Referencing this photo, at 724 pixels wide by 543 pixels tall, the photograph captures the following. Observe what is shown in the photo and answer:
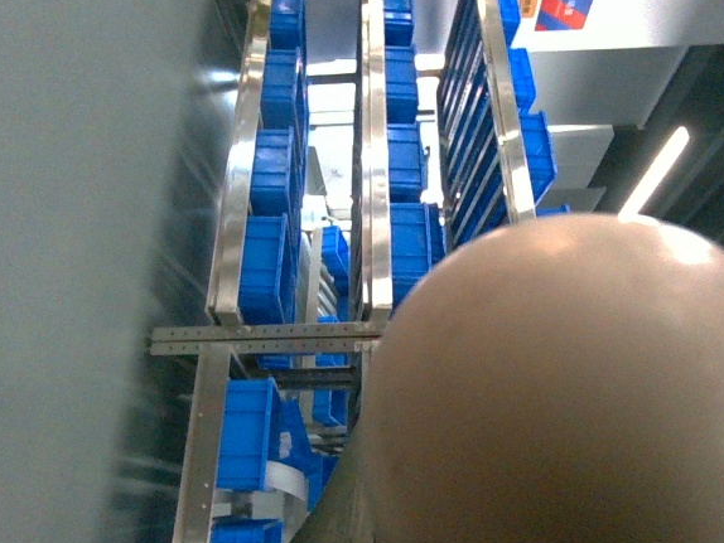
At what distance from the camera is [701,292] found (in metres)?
0.072

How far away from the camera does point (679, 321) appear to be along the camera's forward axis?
6.9cm

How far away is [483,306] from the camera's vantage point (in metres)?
0.078

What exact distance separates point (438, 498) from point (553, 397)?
22 millimetres

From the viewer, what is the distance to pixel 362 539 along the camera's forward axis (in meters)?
0.084

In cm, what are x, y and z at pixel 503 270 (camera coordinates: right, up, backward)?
(2.2, 0.0, -8.0)

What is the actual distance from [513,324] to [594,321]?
11 mm

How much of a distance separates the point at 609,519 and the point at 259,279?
6.013 feet

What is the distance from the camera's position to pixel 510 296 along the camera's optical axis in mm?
77

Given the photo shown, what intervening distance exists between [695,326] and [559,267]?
2.0 centimetres

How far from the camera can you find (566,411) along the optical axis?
0.068 m

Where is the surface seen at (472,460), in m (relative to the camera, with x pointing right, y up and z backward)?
(0.016, -0.027, -0.071)

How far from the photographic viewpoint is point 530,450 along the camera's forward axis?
0.068 m

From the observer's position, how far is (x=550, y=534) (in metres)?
0.066

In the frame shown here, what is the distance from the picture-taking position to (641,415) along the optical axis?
0.215 feet

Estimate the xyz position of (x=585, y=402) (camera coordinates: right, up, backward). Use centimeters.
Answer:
(3.0, -1.8, -6.7)
